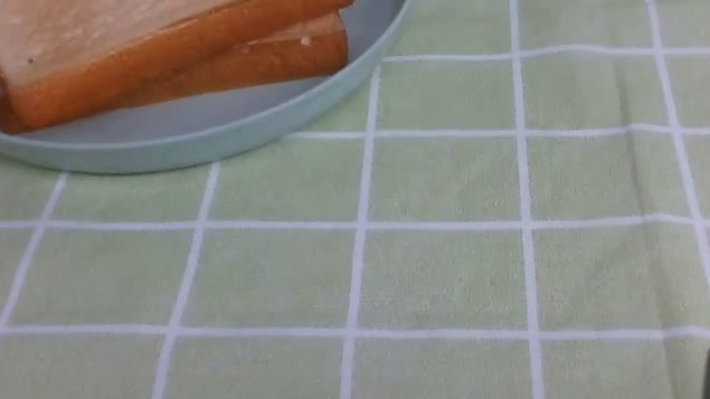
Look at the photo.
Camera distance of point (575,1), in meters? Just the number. 0.362
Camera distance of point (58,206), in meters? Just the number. 0.313
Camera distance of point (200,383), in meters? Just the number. 0.263
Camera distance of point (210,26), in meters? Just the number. 0.317
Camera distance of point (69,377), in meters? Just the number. 0.268
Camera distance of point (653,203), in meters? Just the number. 0.291
